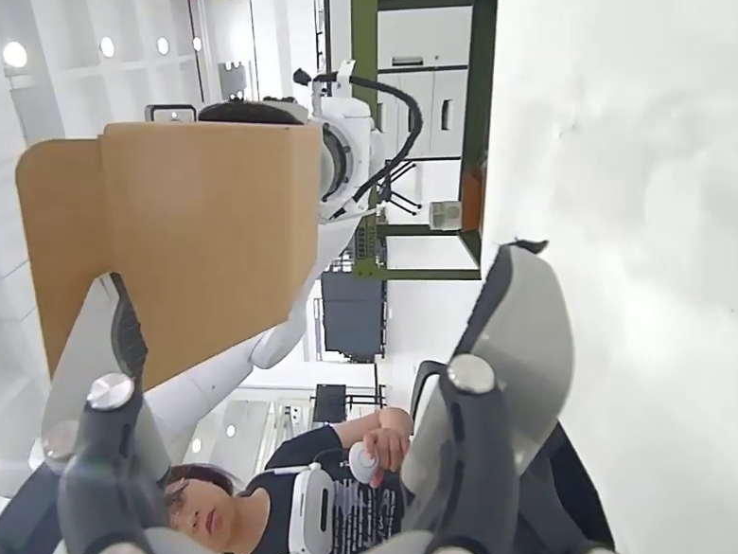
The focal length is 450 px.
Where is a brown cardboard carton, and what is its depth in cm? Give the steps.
Location: (202, 214)
Edge pixels: (165, 379), (168, 123)
Size in the image = sqrt((168 - 165)**2 + (379 - 123)**2) = 256 px
Real size ~ 9.1 cm
Depth = focal length * real size / size in the image = 450 * 9.1 / 256 = 16.0 cm
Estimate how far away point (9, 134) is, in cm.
388.1
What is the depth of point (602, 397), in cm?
32.5
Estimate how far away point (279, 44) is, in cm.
540.1
